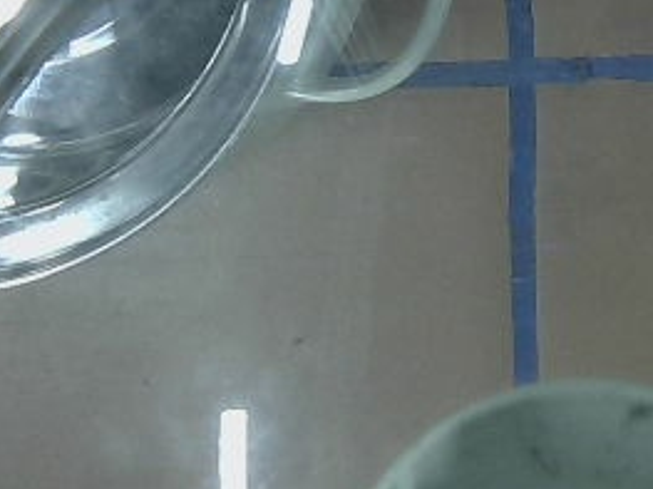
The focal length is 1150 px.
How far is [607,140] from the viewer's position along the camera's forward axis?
435mm

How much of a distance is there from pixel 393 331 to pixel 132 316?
0.347 feet

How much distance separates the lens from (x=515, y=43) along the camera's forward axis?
429mm

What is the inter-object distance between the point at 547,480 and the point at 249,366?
0.345 m

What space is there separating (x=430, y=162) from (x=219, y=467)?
160mm

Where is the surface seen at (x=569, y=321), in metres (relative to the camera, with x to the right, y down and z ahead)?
(0.098, 0.031, 0.459)

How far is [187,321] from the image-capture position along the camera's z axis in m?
0.484

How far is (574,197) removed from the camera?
444 mm

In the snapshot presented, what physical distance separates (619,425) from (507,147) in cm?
30.1

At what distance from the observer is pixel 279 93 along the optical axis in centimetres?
32.0

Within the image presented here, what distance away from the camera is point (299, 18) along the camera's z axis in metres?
0.312

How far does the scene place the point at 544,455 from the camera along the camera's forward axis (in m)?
0.149

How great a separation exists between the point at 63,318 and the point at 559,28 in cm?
23.2

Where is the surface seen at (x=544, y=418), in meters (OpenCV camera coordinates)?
(0.029, 0.023, 0.151)

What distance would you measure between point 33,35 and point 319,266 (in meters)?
0.282

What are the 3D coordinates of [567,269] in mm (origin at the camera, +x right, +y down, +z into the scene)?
(95, 10, 453)

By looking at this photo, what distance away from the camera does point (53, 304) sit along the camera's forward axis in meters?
0.491

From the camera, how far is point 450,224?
0.455m
